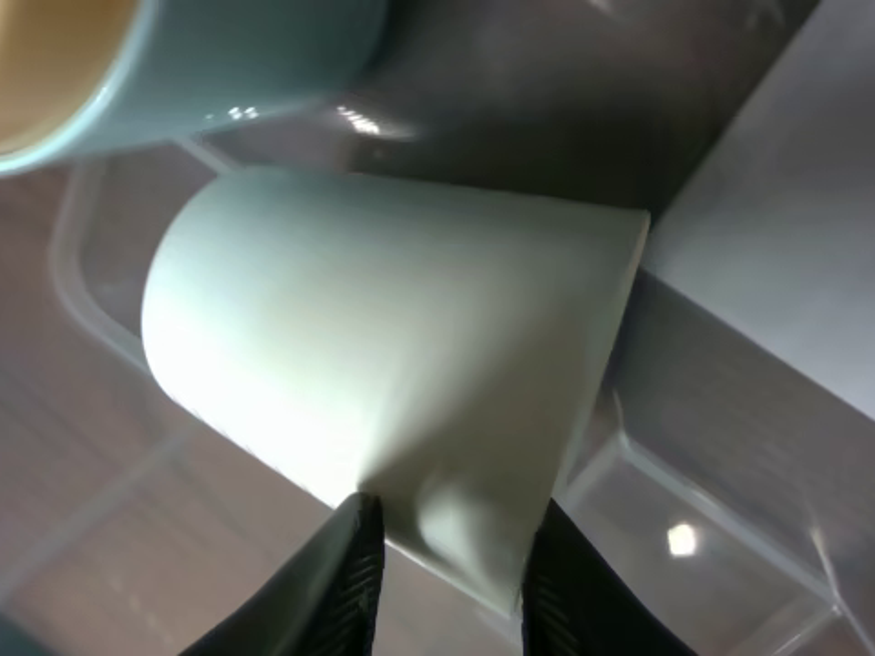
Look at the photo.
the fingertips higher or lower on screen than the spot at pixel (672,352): Lower.
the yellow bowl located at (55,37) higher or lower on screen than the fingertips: Higher.
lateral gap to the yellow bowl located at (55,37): 3.9 centimeters to the left.
